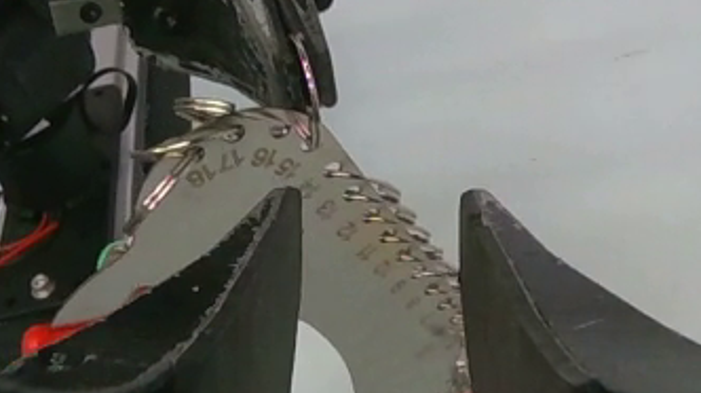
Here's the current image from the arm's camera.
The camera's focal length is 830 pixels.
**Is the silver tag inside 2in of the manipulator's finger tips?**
Yes.

